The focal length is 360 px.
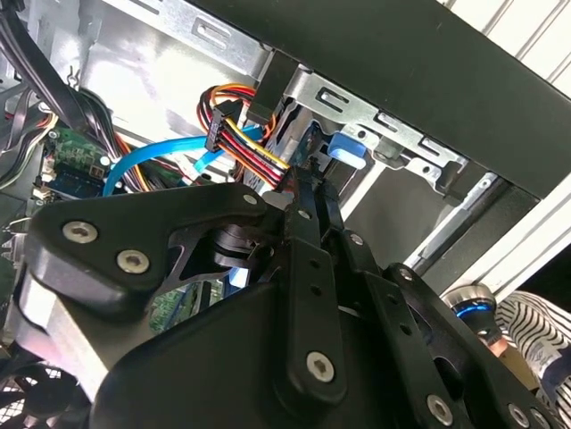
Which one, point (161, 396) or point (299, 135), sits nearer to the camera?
point (161, 396)

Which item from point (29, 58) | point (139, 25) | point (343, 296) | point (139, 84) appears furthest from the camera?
point (139, 84)

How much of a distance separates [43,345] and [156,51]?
0.254m

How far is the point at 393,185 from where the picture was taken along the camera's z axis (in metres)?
0.251

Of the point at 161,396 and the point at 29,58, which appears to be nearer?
the point at 161,396

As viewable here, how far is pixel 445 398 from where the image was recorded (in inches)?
2.68

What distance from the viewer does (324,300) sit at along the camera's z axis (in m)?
0.079

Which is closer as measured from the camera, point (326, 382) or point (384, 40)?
point (326, 382)

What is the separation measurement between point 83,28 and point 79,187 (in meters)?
0.132

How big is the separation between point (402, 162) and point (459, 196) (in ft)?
0.092

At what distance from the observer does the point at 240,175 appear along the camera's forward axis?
0.247 metres

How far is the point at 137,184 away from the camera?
25.7cm

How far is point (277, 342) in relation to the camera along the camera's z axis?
69 millimetres

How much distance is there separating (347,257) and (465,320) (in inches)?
14.98

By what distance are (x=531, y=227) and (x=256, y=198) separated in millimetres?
398

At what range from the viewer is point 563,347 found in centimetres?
62.6

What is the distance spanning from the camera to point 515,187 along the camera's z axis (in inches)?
5.82

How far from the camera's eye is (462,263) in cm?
17.0

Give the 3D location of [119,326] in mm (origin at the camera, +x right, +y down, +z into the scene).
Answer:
(-31, 22, 67)

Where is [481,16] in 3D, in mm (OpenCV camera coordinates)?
(154, -153, 273)

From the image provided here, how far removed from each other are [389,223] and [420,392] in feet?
0.575

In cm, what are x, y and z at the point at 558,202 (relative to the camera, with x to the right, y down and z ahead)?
(29.3, -1.1, 37.3)

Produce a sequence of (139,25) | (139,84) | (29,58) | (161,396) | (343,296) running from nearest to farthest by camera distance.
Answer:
(161,396) → (343,296) → (29,58) → (139,25) → (139,84)
